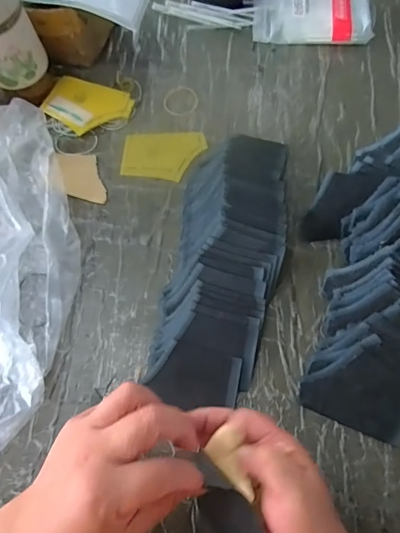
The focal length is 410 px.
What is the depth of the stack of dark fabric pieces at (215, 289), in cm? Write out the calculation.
Endpoints: (255, 138), (194, 409)
True size ≈ 30.5 cm
Size in the image = sqrt((255 - 194)^2 + (409 - 138)^2) = 278 px
Depth = focal length * true size / size in the image = 410 * 30.5 / 278 = 45.0 cm
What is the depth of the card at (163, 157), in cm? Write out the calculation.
Endpoints: (123, 148), (207, 148)
True size ≈ 10.8 cm
Size in the image = 207 - 123 = 84 px
Depth = focal length * true size / size in the image = 410 * 10.8 / 84 = 52.7 cm
